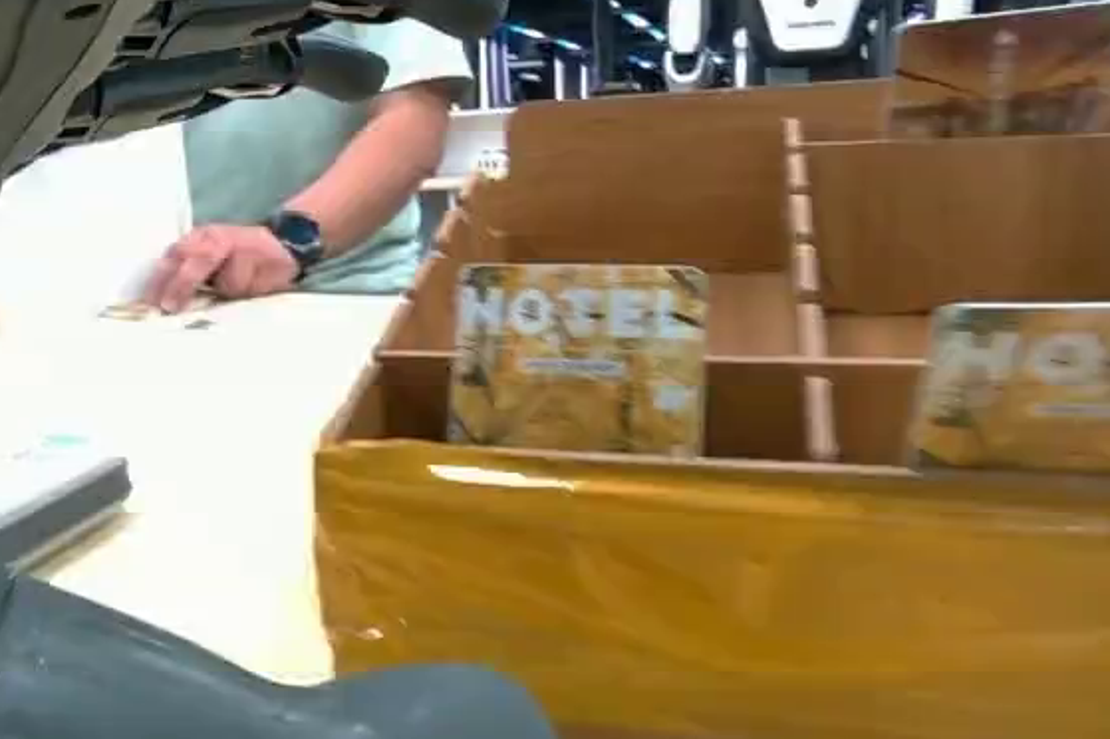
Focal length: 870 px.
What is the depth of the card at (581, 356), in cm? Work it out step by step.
Physical size ≈ 5.5 cm
Edges: (456, 351), (704, 362)
Apparent size = sqrt((704 - 456)^2 + (362 - 351)^2) = 248 px
Distance = focal length * physical size / apparent size = 870 * 5.5 / 248 = 19.3 cm
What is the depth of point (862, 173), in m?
0.257
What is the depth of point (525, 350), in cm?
19.5
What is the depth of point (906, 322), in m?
0.261
